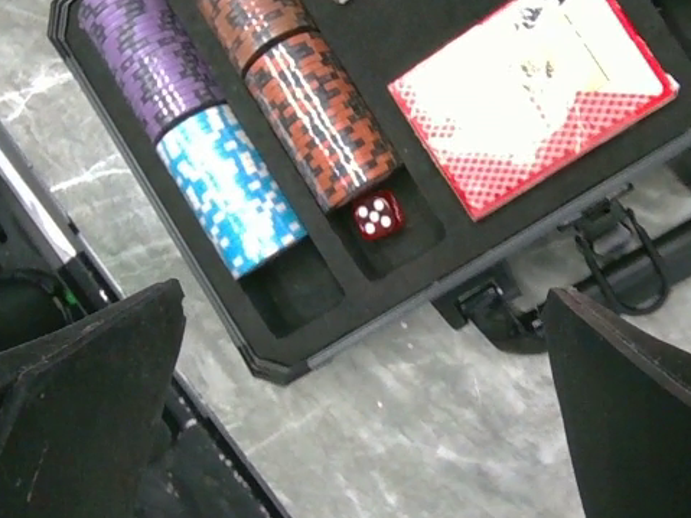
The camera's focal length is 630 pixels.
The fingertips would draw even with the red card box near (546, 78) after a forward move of 12 cm.
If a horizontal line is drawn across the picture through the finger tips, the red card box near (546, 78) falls above it.
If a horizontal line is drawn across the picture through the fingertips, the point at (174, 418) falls below it.
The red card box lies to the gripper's right.
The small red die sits 12 cm from the gripper's fingertips.
